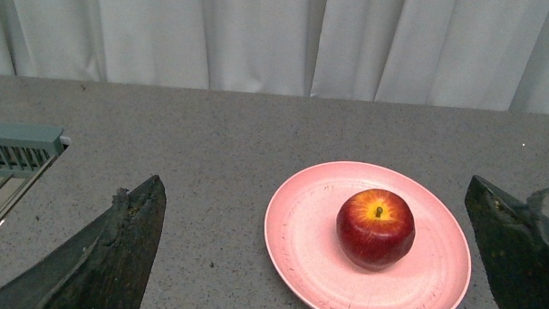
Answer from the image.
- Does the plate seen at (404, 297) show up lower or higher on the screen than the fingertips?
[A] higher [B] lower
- [B]
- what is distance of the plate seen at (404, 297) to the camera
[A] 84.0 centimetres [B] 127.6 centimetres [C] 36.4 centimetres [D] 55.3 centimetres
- [C]
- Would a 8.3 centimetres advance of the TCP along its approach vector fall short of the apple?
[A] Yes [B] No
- [A]
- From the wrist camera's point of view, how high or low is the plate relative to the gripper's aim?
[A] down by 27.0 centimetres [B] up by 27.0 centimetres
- [A]
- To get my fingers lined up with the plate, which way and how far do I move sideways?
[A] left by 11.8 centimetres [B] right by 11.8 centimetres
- [B]
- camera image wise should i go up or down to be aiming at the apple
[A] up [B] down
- [B]
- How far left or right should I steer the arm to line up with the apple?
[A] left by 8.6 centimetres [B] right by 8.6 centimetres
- [B]
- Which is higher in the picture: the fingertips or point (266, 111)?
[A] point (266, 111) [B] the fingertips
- [A]
